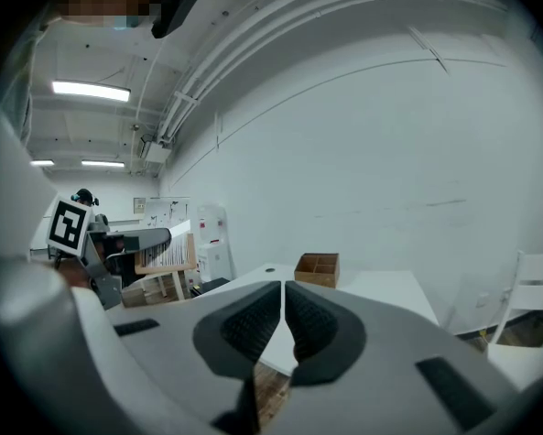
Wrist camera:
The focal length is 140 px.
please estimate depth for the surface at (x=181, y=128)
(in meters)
2.85
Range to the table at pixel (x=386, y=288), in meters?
0.43
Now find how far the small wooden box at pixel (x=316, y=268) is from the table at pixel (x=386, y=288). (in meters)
0.32
